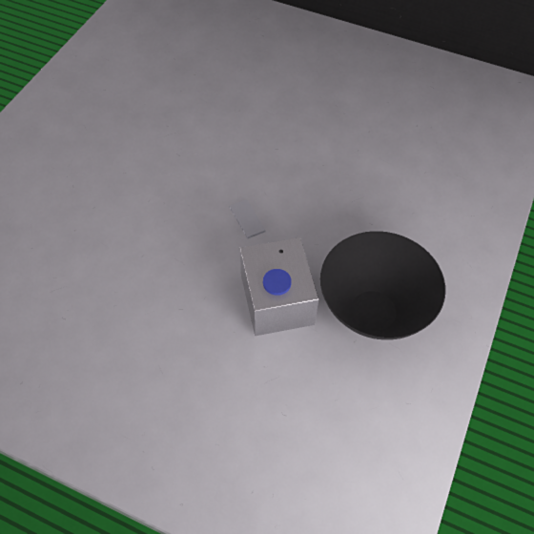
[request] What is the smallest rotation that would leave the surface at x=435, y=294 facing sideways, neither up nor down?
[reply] Approximately 27 deg.
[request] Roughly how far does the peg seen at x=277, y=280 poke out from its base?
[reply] Approximately 0.6 centimeters.
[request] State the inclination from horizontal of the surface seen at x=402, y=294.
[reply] Approximately 52 deg.
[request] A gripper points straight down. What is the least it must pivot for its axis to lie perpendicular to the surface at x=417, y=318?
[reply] Approximately 56 deg.
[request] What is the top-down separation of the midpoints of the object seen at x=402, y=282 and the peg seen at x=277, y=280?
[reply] Approximately 14.5 centimeters.
